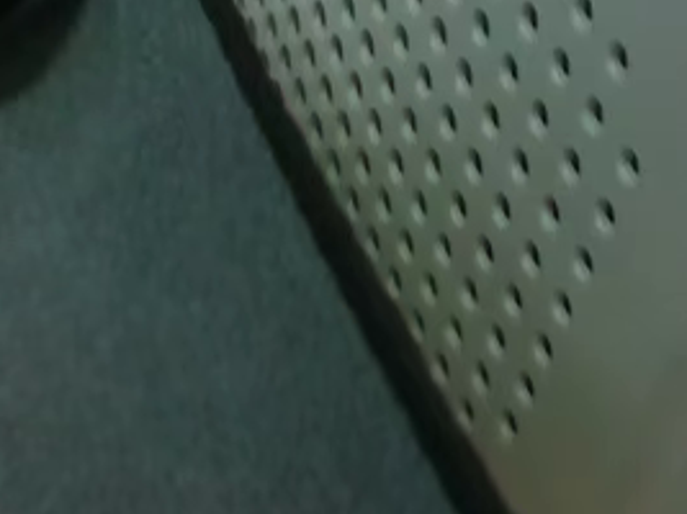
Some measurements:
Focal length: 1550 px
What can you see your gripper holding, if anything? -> I can't see my gripper holding anything in this view.
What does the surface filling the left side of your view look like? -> A plain, dark blue-grey surface
Is the gap between the camera and point (235, 78) smaller than 800 mm? Answer yes or no. -> yes
How far from the camera would you say the spot at (605, 129) is, in mm? -> 221
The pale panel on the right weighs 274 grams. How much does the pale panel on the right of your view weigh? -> 274 grams
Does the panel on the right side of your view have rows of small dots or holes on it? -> Yes, it has many small dots or holes arranged in rows.
